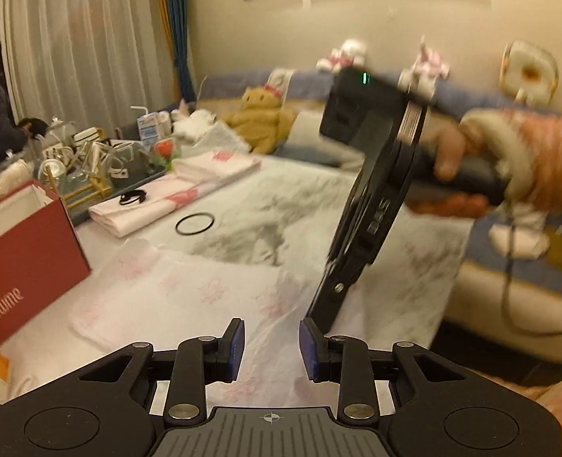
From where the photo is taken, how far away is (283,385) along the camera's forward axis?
18.9 centimetres

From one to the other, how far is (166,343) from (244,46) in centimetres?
220.4

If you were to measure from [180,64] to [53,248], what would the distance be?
8.011 ft

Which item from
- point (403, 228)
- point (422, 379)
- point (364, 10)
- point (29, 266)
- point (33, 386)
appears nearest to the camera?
point (422, 379)

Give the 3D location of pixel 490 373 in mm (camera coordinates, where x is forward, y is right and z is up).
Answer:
(765, 745, -487)

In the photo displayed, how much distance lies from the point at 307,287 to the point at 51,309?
0.29m

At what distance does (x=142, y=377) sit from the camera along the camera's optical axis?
7.4 centimetres

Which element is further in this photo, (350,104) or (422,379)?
(350,104)

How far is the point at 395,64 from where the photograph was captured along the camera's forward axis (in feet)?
4.53

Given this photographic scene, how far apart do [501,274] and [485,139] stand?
0.70m

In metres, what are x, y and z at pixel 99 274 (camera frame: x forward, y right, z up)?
(0.312, -0.221, -0.053)

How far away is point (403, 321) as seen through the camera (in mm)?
230

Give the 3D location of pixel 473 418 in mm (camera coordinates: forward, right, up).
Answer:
(46, 44, -41)

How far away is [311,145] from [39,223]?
132.7 centimetres

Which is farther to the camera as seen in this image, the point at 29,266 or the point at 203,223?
the point at 203,223

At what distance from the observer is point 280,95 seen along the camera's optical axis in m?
1.67

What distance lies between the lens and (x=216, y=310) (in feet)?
0.84

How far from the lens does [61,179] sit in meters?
0.48

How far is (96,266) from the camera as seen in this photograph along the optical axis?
329 mm

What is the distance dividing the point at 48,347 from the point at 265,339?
0.737 ft

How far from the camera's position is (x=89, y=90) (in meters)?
1.71

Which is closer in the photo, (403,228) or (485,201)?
(485,201)

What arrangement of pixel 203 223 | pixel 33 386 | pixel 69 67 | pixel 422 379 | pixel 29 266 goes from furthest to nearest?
pixel 69 67 → pixel 203 223 → pixel 29 266 → pixel 33 386 → pixel 422 379
